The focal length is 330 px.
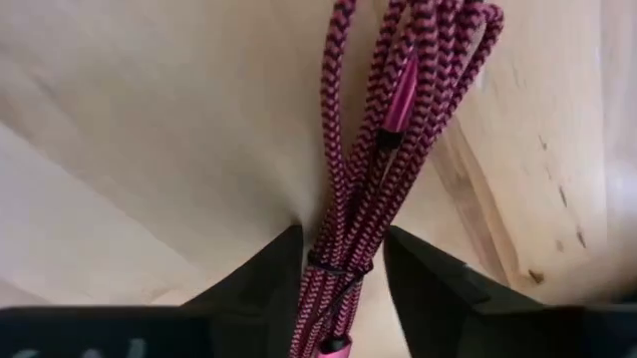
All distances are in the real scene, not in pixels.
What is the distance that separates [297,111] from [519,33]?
0.067 meters

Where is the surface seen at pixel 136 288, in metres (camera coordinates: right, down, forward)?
(-0.064, 0.039, 0.113)

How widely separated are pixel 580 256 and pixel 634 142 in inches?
2.28

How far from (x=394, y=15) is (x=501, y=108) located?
0.050m

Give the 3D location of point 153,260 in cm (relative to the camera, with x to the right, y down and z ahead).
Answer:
(-5.6, 2.7, 10.8)

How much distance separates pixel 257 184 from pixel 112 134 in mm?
41

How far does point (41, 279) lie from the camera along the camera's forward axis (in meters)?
0.104

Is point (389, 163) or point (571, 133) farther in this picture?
point (571, 133)

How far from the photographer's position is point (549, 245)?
14.3 cm

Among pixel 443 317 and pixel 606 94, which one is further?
pixel 606 94

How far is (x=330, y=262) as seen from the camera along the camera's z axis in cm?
10.2

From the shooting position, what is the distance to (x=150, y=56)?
0.078 m

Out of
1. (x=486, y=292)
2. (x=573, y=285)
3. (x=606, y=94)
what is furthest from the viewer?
(x=573, y=285)

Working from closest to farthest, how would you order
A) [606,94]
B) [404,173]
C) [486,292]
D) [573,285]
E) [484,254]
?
[486,292]
[404,173]
[606,94]
[484,254]
[573,285]

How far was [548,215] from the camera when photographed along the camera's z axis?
0.133m

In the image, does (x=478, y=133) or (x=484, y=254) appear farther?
(x=484, y=254)

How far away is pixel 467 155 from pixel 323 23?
2.54 inches

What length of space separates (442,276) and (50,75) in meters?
0.101

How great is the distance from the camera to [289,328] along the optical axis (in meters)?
0.080

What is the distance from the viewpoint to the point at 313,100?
0.298ft

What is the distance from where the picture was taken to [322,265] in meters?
0.102

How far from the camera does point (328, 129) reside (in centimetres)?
8.6

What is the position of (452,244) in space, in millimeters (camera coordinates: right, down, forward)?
(54, 26, 131)
